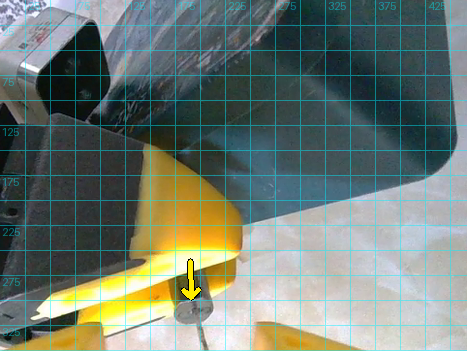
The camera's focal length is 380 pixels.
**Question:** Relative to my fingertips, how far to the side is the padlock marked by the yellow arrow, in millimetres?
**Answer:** 4 right

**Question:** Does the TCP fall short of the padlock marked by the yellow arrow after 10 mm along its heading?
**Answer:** Yes.

